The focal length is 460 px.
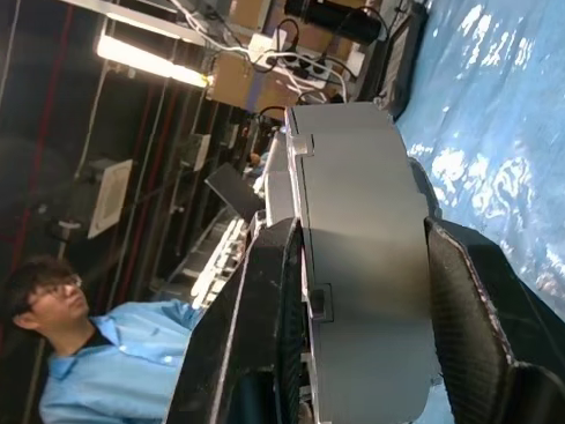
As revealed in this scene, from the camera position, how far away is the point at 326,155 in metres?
0.105

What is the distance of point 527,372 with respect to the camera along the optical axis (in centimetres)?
5.9

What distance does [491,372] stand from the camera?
0.064 metres

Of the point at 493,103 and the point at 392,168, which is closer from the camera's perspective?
the point at 392,168

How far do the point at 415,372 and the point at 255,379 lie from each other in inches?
2.03

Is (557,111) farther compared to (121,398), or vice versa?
(121,398)

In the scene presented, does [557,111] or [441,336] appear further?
[557,111]

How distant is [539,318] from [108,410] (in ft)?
4.051

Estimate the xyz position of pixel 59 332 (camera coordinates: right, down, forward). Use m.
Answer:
(-0.538, 0.291, 1.147)

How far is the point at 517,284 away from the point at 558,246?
177 mm

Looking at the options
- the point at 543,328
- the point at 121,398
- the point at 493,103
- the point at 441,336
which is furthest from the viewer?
the point at 121,398

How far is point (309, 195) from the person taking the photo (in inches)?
3.86

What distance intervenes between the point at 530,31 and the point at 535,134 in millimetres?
99

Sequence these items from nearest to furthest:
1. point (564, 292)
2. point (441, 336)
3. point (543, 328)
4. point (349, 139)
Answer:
point (543, 328), point (441, 336), point (349, 139), point (564, 292)

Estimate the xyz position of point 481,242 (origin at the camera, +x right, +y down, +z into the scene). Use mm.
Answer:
(35, 5, 78)

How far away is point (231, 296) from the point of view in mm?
74

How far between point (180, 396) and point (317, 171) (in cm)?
5.6

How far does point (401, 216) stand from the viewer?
0.094m

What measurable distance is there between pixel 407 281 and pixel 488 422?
0.032 metres

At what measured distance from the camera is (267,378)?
6.2 centimetres

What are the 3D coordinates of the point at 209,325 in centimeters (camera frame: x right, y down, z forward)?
(-1.1, 1.7, 7.0)

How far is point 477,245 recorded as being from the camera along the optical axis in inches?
3.00

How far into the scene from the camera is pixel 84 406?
112.4cm
